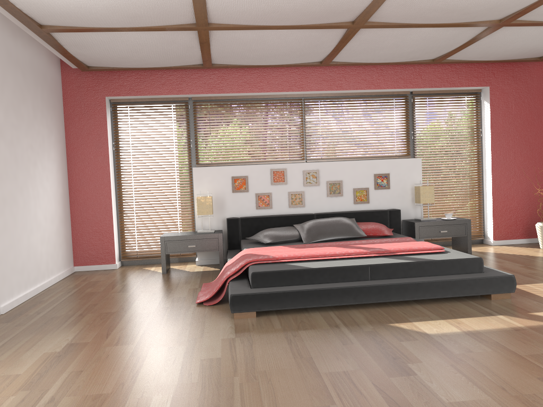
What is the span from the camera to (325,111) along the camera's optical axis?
244 inches

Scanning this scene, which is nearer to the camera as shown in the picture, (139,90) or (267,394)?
(267,394)

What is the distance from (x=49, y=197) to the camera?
5.05m

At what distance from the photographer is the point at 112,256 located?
5.77 metres

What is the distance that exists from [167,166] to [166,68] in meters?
1.22

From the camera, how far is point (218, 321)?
11.1 feet

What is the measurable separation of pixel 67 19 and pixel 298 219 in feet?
10.6

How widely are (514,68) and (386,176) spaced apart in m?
2.27

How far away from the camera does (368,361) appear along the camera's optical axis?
2520mm

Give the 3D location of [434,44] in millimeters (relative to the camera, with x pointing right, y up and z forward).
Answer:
(1701, 1656, 4905)

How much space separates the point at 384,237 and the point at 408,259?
1420 millimetres

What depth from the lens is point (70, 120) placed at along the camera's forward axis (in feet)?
18.6

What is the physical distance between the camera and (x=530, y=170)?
628 centimetres

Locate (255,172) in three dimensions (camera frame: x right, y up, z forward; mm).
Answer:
(-193, 383, 5808)

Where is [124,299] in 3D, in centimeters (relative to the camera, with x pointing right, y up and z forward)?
(-130, -85, 418)

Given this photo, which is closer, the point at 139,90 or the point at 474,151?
the point at 139,90

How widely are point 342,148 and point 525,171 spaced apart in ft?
8.09

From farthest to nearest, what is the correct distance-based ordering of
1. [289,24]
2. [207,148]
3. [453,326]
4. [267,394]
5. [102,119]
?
[207,148] > [102,119] > [289,24] > [453,326] > [267,394]

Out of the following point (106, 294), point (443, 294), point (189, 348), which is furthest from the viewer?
point (106, 294)

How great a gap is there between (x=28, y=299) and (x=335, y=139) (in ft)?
13.1

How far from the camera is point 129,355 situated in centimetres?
276

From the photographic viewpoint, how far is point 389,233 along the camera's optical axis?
520 centimetres

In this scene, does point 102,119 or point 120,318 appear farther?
point 102,119
